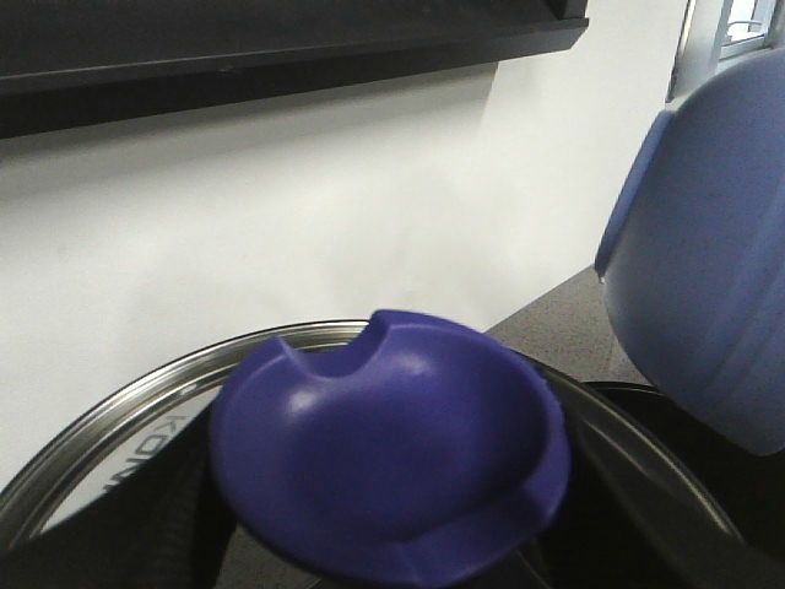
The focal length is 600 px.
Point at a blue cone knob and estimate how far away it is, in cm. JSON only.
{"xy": [396, 459], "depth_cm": 10.3}
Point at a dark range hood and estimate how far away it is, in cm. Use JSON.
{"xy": [82, 61], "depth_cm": 23.0}
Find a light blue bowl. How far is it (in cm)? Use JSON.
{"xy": [691, 260], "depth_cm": 20.8}
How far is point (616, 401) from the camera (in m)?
0.345
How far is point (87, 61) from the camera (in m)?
0.231
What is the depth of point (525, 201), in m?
0.631
